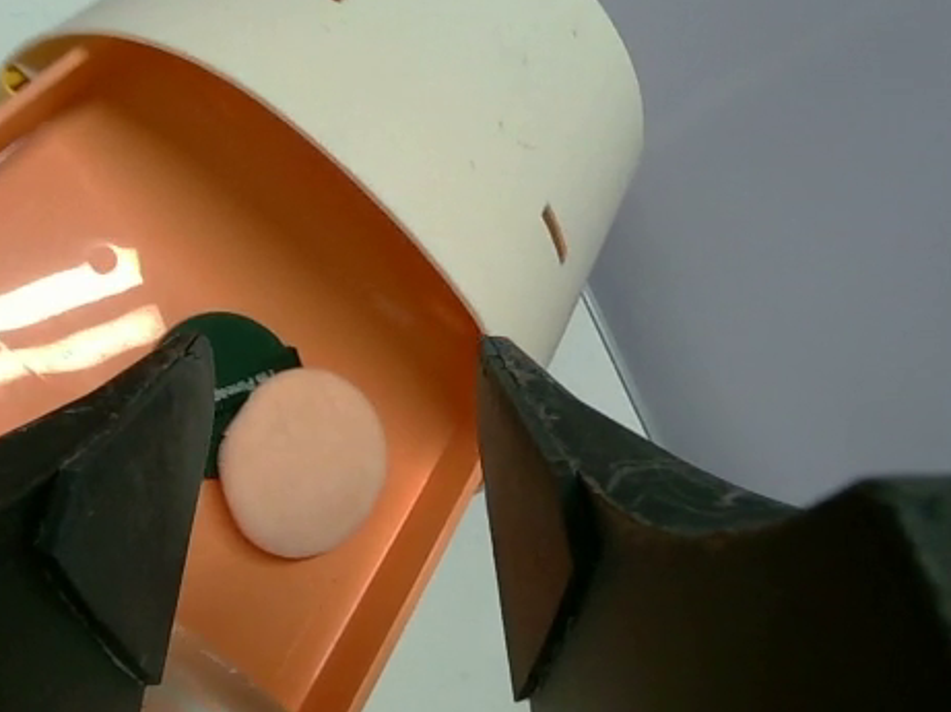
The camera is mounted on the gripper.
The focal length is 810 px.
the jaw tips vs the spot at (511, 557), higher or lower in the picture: higher
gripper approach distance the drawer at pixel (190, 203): 10.5 cm
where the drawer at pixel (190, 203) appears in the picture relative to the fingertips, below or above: above
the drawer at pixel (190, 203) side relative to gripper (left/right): left
